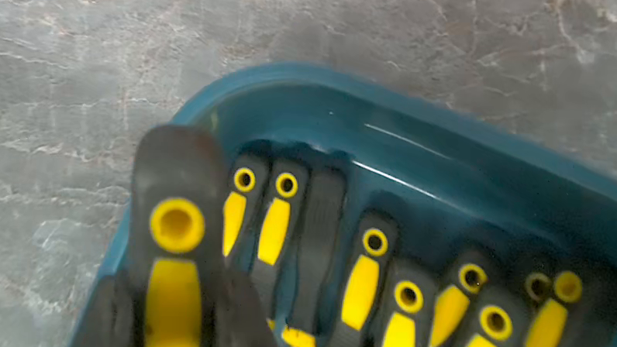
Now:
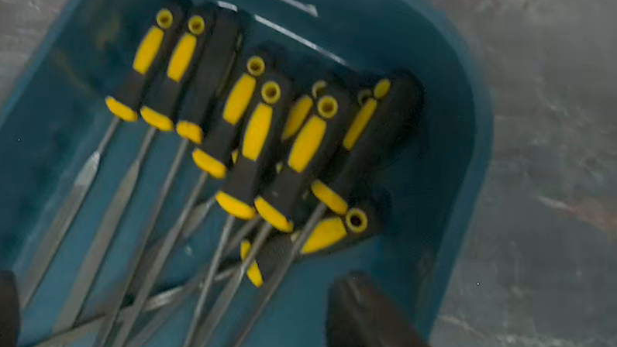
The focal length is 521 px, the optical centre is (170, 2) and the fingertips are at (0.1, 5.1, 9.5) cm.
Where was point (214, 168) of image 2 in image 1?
out of view
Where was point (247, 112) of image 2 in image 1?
[375, 316]
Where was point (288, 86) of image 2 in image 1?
[430, 284]
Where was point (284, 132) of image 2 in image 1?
[431, 341]
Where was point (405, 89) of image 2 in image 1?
[605, 291]
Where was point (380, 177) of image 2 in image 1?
out of view
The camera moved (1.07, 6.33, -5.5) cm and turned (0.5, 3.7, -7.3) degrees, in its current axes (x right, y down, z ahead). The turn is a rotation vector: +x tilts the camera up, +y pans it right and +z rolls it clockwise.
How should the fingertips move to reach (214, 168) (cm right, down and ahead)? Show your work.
Match in image 1: out of view, so can't triangulate
Estimated depth ≈ 23.6 cm
Right of the camera ≈ 2.0 cm
Down from the camera ≈ 7.0 cm
From the fingertips = (right, down, depth) - fingertips = (2.0, 7.0, 23.6) - (0.1, 5.1, 9.5) = (1.9, 1.9, 14.1) cm
Between the fingers? no
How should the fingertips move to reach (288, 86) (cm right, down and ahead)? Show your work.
Match in image 1: (430, 284)
Lens distortion: small
With the camera's turn undone = (430, 284) rotated by (-0.5, -3.7, 7.3) degrees = (354, 310)
Shift in y = 310 - 86 = 224 px
Pixels from centre = 310 - 2 = 308 px
Depth = (focal length * move down - pixels from centre * move ahead) / shift = (521 * 6.33 - 308 * (-5.5)) / 224 = (3297.93 - (-1694)) / 224 = 4991.93 / 224 = 22.3 cm
Right of the camera ≈ 5.1 cm
Down from the camera ≈ 3.4 cm
From the fingertips = (right, down, depth) - fingertips = (5.1, 3.4, 22.3) - (0.1, 5.1, 9.5) = (5.0, -1.7, 12.8) cm
Between the fingers? no
